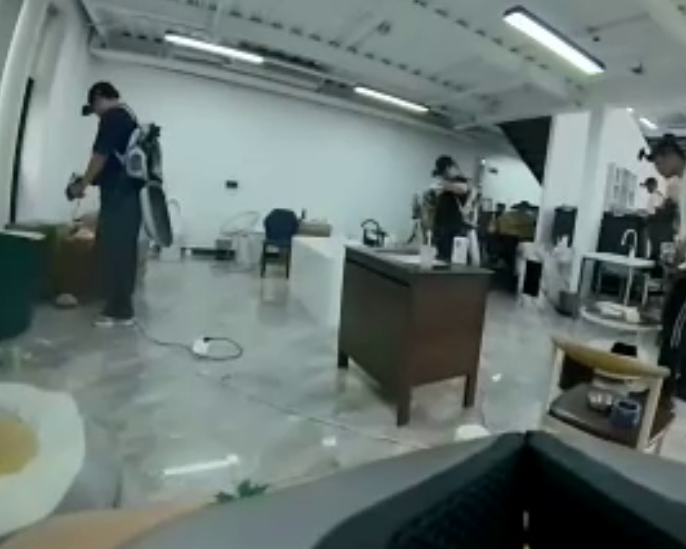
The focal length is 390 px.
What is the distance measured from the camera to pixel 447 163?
3.71m

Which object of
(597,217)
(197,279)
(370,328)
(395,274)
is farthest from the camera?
(197,279)

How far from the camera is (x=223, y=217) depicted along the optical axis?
5549mm

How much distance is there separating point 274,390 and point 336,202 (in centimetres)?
378.8

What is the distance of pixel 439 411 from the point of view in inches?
77.24

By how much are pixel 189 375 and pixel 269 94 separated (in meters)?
4.16

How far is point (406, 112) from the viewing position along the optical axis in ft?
17.48

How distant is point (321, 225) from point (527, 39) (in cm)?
347.4

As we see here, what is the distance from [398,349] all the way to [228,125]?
455.2cm

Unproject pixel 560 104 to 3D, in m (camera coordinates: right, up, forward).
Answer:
(2.601, 2.220, 4.115)

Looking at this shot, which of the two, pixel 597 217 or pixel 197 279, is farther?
pixel 197 279

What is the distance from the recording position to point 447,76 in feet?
15.53

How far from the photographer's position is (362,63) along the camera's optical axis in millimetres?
4673

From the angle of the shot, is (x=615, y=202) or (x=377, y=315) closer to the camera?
(x=377, y=315)

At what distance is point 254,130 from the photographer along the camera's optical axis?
5.36m

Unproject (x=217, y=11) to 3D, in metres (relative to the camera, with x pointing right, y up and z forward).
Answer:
(-1.510, 2.634, 3.854)

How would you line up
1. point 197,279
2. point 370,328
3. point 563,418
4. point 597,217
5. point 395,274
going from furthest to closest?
point 197,279
point 597,217
point 370,328
point 395,274
point 563,418

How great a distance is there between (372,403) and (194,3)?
4447mm

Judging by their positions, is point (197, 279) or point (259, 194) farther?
point (259, 194)

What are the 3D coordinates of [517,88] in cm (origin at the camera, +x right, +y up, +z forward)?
(219.9, 259.2, 461.4)

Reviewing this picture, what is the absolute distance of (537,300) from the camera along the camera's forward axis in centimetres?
410.8

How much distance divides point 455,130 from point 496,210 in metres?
1.35

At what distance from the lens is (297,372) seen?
7.972ft
